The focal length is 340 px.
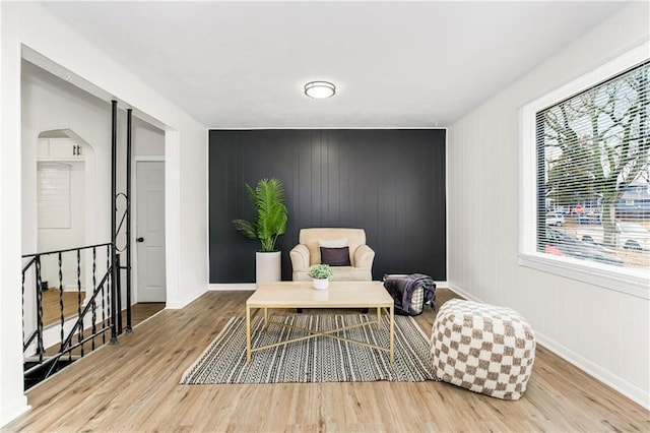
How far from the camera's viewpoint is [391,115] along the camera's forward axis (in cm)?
463

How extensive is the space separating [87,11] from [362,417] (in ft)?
10.1

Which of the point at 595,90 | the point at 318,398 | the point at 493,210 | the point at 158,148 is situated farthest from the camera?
the point at 158,148

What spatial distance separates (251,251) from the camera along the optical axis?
17.7ft

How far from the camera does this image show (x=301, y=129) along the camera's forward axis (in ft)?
17.6

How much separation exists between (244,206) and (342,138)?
6.18 feet

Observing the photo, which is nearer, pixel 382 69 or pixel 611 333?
pixel 611 333

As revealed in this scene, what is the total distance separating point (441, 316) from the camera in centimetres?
242

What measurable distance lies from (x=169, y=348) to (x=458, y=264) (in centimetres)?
389

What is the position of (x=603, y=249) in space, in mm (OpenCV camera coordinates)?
(2039, 241, 2498)

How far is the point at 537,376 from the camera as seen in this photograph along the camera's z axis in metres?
2.46

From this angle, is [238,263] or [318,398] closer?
[318,398]

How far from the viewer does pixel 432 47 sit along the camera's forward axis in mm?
2701

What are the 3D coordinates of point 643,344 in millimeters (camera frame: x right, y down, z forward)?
(1968, 788, 2111)

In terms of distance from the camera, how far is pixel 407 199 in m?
5.39

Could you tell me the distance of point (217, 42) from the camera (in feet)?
8.58

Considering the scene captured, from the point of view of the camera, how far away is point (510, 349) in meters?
2.13

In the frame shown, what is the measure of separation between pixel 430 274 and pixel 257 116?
11.6 ft

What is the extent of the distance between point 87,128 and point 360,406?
13.4 feet

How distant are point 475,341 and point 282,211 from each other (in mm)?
3256

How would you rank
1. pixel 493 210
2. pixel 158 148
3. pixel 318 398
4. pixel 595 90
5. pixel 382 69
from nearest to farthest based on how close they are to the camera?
1. pixel 318 398
2. pixel 595 90
3. pixel 382 69
4. pixel 493 210
5. pixel 158 148

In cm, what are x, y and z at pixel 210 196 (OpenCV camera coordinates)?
(-180, -31, 538)

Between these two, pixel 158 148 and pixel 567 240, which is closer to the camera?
pixel 567 240
